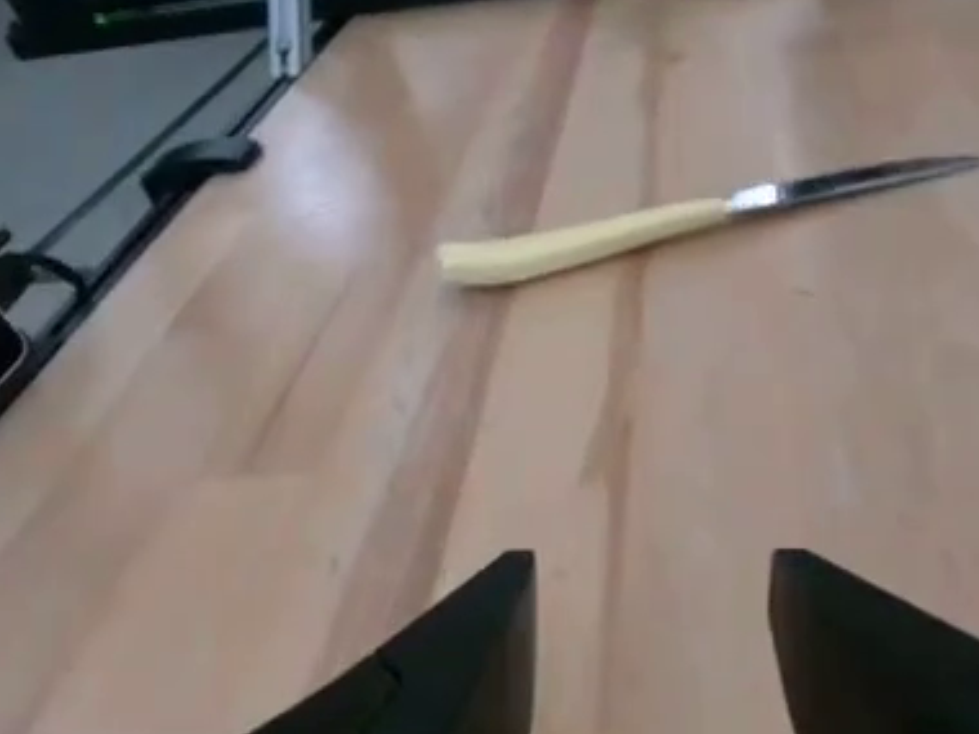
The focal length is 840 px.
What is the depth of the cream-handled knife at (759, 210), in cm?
32.4
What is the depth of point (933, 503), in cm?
20.9
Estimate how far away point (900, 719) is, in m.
0.072
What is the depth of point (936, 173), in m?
0.322
